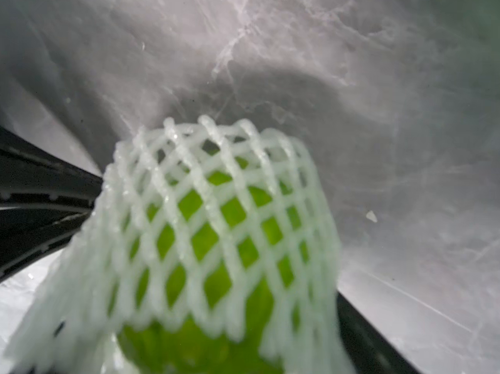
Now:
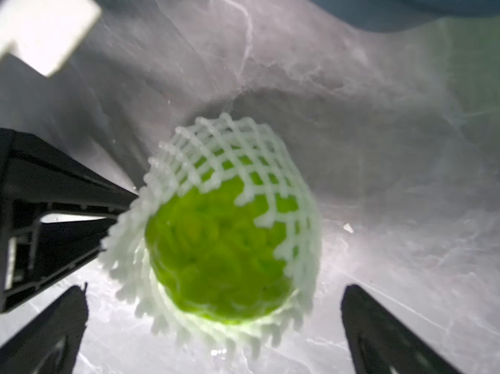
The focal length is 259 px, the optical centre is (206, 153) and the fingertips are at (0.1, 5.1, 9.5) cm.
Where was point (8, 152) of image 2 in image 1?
out of view
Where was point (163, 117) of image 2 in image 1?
[135, 67]
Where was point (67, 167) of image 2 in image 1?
out of view
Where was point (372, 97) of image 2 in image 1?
[418, 46]
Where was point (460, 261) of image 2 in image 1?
out of view
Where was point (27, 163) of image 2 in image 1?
out of view
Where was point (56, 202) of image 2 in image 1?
out of view
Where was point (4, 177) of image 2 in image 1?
out of view
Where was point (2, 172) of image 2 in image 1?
out of view
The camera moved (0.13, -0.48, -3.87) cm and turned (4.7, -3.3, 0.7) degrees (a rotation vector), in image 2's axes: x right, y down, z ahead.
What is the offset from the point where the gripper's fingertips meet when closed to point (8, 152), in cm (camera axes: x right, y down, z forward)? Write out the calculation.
Match in image 1: out of view, so can't triangulate
Estimated depth ≈ 10.6 cm
Right of the camera = (x - centre x) · depth / focal length = (8 - 206) · 10.6 / 259 = -8.1 cm
Down from the camera = (y - centre y) · depth / focal length = (152 - 153) · 10.6 / 259 = 0.0 cm
Offset = (right, down, depth) - fingertips = (-8.1, 0.0, 10.6) - (0.1, 5.1, 9.5) = (-8.2, -5.1, 1.1) cm
Would closing now pinch that exact spot? no
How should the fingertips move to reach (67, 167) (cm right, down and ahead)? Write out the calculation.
Match in image 1: out of view, so can't triangulate
Estimated depth ≈ 12.1 cm
Right of the camera = (x - centre x) · depth / focal length = (67 - 206) · 12.1 / 259 = -6.5 cm
Down from the camera = (y - centre y) · depth / focal length = (167 - 153) · 12.1 / 259 = 0.7 cm
Offset = (right, down, depth) - fingertips = (-6.5, 0.7, 12.1) - (0.1, 5.1, 9.5) = (-6.6, -4.4, 2.6) cm
Would closing now pinch that exact spot? no
